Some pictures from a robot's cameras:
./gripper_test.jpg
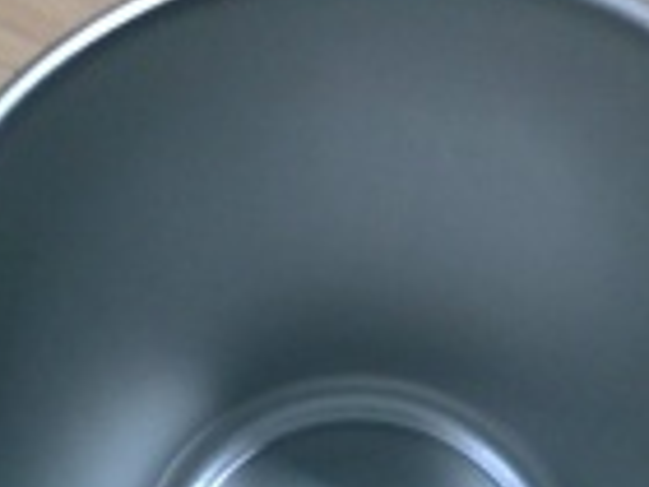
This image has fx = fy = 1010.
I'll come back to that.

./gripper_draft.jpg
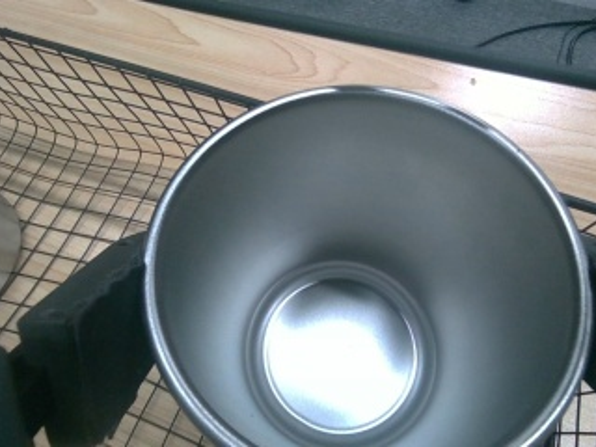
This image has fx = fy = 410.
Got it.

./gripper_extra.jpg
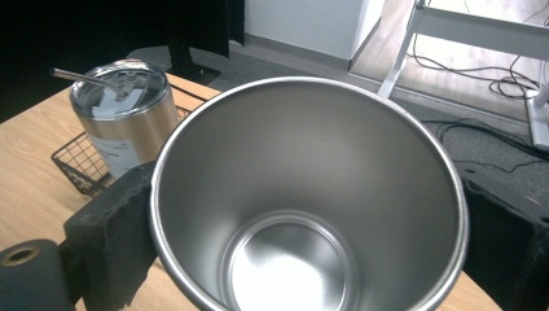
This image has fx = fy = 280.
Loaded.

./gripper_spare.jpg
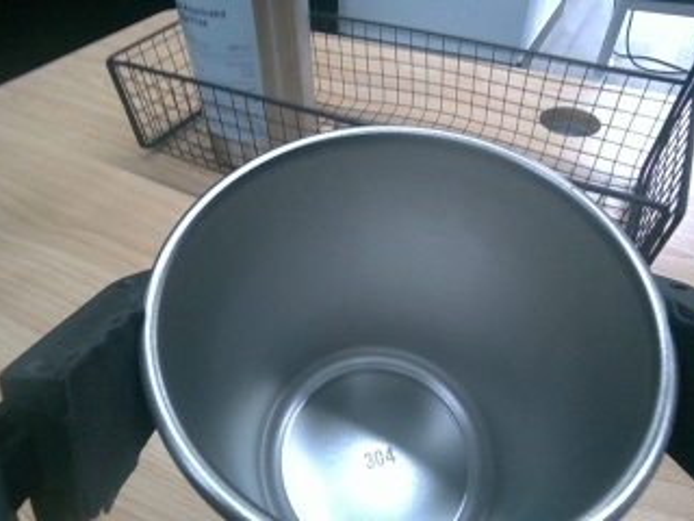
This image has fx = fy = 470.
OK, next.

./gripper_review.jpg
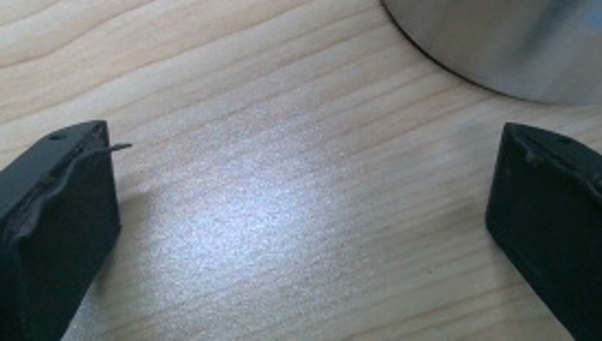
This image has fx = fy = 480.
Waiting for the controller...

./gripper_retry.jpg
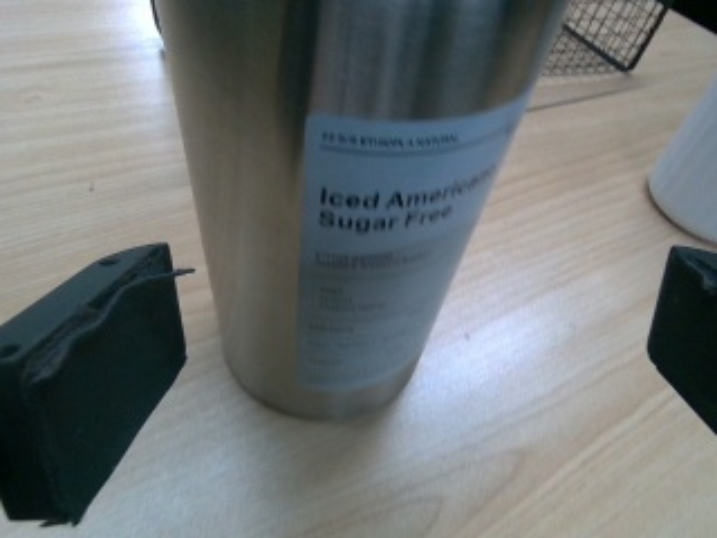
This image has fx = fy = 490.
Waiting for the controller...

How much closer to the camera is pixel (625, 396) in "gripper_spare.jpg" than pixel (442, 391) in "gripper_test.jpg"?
5.3 centimetres
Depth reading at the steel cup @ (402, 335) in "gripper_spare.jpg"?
12.3 centimetres
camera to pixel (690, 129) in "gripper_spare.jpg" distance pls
24.7 centimetres
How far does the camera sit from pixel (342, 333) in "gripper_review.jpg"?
9.6 centimetres
